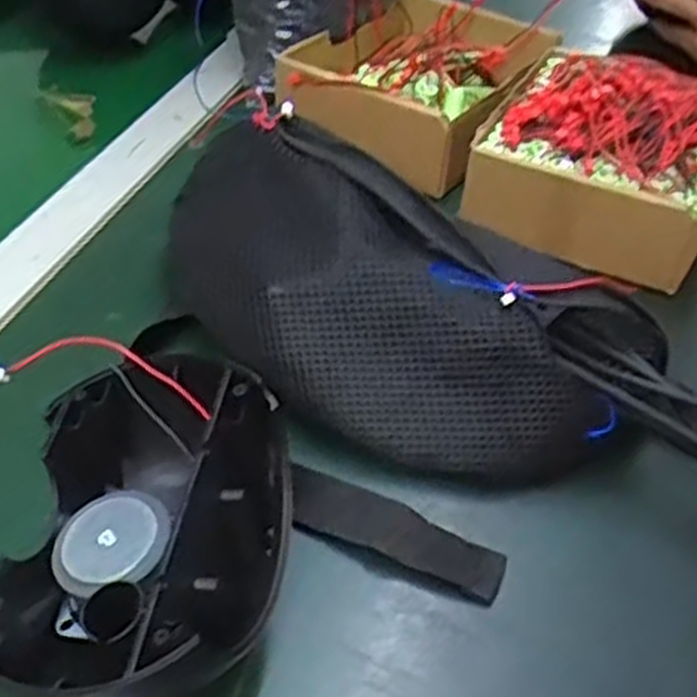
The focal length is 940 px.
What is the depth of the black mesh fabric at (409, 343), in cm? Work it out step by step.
Opposite edges: (180, 194), (603, 424)
True span ~ 23.0 cm
Span in the image = sqrt((603 - 180)**2 + (424 - 194)**2) = 481 px
Depth = focal length * true span / span in the image = 940 * 23.0 / 481 = 44.9 cm
